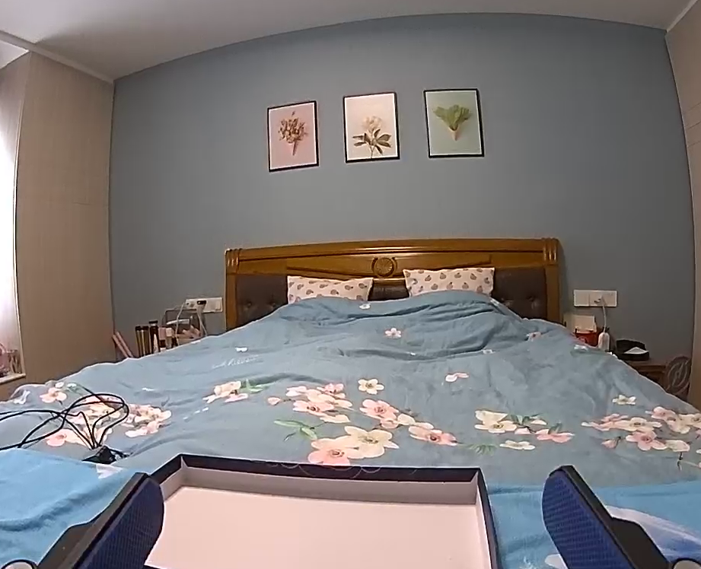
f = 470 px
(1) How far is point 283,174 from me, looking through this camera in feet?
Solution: 8.6
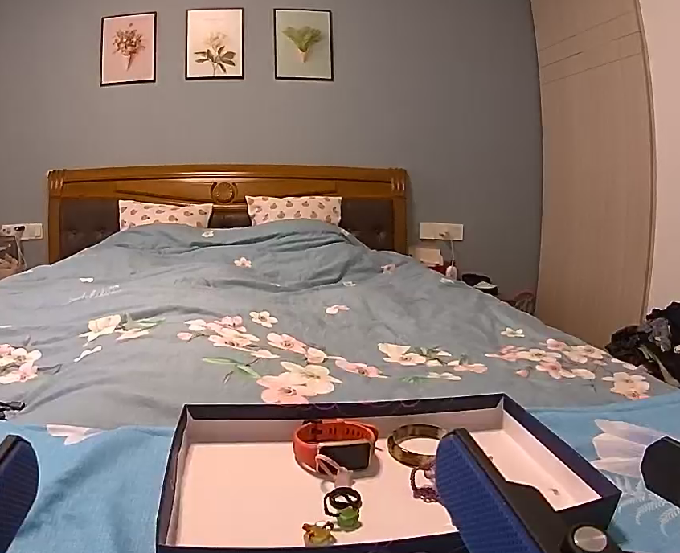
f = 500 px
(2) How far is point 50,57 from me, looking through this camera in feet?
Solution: 6.9
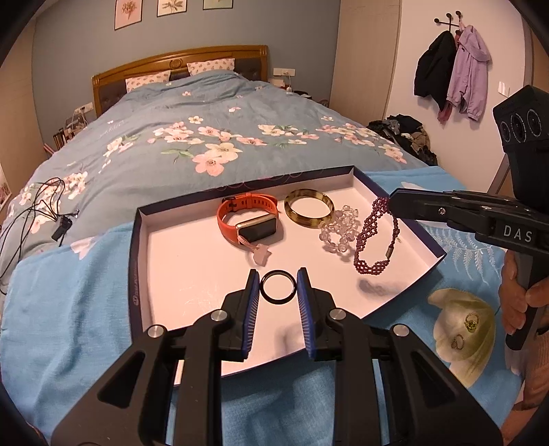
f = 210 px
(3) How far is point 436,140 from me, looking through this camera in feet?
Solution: 4.0
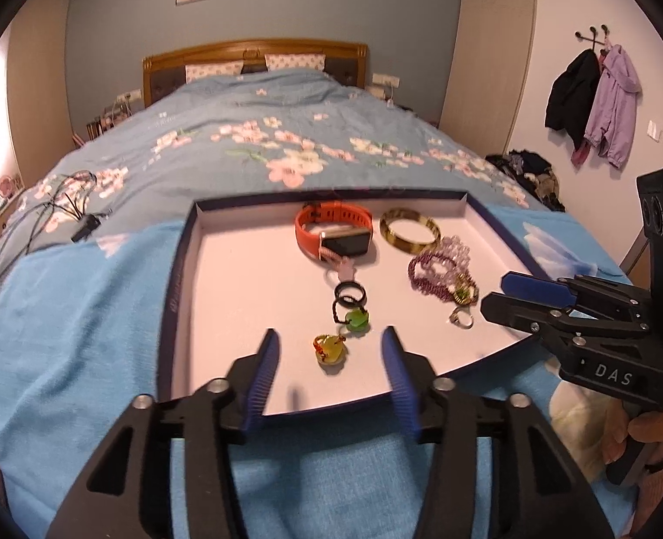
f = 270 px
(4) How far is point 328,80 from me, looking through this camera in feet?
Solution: 4.9
